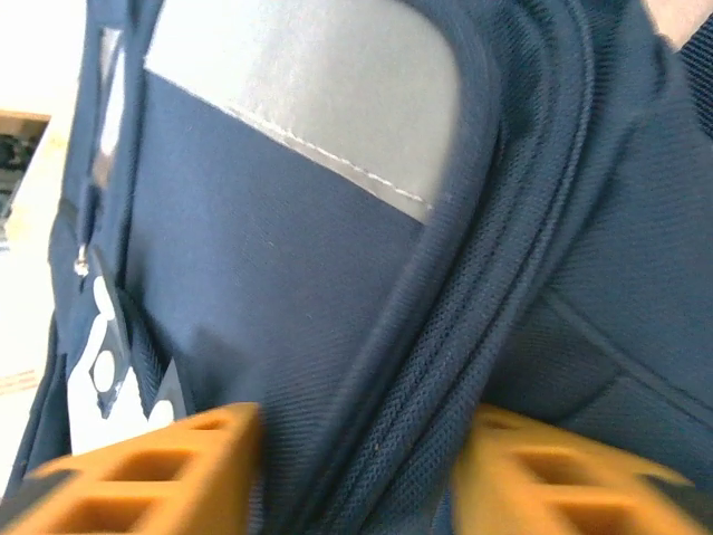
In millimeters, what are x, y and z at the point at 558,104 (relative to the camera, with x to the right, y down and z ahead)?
(32, -26, 69)

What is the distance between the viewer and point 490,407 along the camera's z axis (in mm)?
88

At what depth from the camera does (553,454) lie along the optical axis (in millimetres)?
71

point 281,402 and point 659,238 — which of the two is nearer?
point 659,238

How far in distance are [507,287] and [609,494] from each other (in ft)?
0.10

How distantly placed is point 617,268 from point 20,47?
1.861 feet

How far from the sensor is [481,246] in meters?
0.07

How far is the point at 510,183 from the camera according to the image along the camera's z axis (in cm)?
7.1

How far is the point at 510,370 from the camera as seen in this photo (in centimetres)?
7.9

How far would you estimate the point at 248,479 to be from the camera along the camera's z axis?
3.48 inches

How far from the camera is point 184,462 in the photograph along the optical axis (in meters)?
0.07

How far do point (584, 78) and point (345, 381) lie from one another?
64 millimetres

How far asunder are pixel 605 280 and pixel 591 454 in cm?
2.8

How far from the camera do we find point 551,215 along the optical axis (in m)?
0.07

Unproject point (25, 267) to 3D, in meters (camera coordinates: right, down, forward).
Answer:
(-0.481, 0.000, 0.629)

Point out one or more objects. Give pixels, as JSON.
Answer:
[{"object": "grey reflective panel", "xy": [300, 88]}]
